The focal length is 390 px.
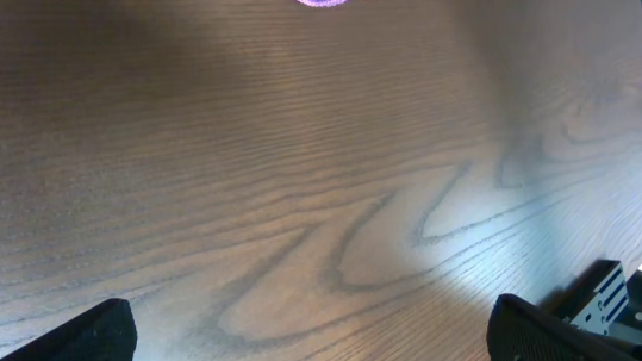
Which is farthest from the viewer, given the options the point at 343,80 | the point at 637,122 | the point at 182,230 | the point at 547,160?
the point at 637,122

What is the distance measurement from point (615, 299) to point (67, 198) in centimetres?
61.1

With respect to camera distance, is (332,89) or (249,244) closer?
(249,244)

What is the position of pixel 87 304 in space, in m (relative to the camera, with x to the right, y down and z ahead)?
(-0.121, 0.064, 0.194)

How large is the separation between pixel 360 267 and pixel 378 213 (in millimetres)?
45

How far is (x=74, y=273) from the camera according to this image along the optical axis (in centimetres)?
19.2

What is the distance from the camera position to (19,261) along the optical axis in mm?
179

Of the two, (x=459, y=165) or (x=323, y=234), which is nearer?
(x=323, y=234)

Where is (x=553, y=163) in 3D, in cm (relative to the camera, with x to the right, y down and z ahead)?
(29.0, -2.1, 49.4)

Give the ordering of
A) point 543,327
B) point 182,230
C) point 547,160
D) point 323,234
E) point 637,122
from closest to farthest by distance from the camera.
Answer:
point 543,327 < point 182,230 < point 323,234 < point 547,160 < point 637,122

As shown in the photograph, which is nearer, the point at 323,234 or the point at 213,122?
the point at 213,122

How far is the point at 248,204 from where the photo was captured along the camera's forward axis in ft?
0.822

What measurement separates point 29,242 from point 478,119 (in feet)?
1.275

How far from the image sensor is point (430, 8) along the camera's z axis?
372 mm

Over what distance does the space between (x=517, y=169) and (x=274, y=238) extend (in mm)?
316

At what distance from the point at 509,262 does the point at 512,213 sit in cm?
5.3

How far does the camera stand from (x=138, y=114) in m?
0.214

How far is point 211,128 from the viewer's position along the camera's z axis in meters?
0.239

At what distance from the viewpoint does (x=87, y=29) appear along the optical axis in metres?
0.202

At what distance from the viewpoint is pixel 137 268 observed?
0.209 meters

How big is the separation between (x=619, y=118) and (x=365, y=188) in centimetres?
55.8

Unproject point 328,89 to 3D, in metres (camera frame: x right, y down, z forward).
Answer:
(0.005, -0.069, 0.294)

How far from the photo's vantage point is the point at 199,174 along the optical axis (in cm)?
23.3
